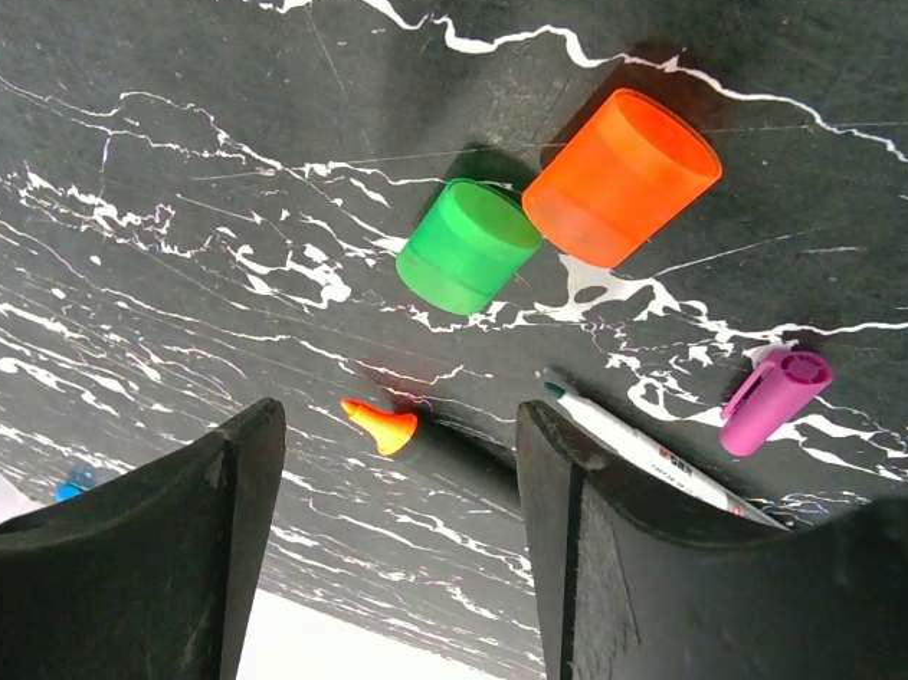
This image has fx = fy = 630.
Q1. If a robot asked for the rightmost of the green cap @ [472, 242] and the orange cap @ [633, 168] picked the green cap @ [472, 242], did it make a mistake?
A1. Yes

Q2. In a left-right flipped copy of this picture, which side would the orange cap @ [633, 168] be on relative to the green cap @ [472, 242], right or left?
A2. Left

